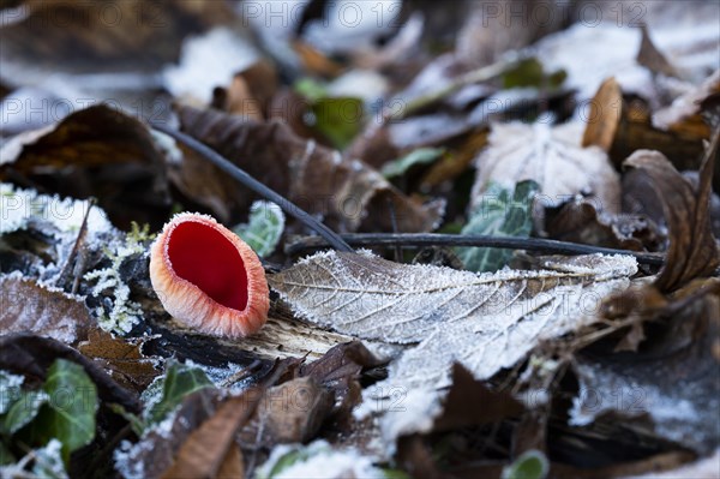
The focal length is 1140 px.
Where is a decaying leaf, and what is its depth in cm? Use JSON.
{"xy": [445, 317], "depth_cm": 26.7}
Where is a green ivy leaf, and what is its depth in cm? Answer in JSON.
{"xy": [66, 408], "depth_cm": 24.0}
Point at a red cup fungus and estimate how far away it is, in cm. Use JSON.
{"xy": [209, 277], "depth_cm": 28.4}
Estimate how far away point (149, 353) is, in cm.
27.8
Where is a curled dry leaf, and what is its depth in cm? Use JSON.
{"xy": [295, 174], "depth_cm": 36.8}
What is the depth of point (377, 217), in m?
0.356
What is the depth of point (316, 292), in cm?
28.0
